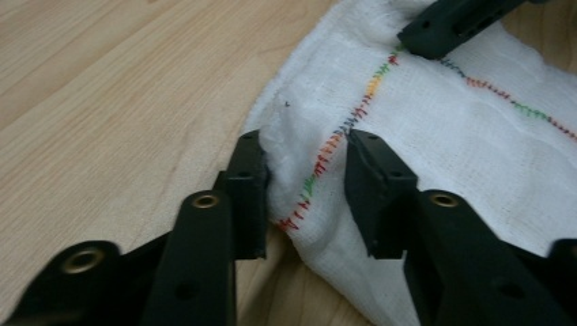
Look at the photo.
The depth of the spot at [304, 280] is 10 centimeters.
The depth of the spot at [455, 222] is 6 centimeters.
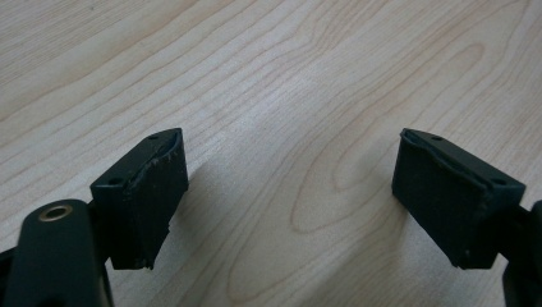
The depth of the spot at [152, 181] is 7 centimeters.
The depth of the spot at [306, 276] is 9 centimeters.
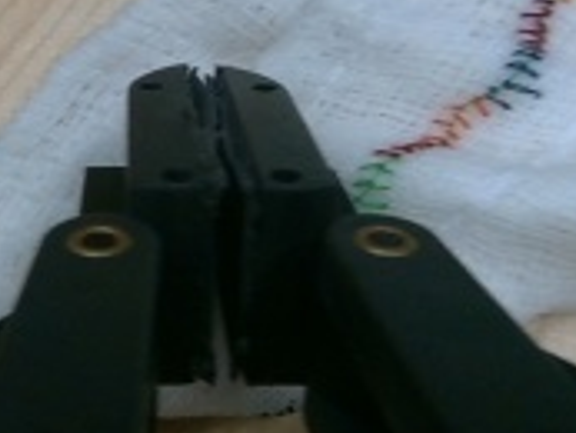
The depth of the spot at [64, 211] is 10 centimeters.
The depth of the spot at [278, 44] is 11 centimeters.
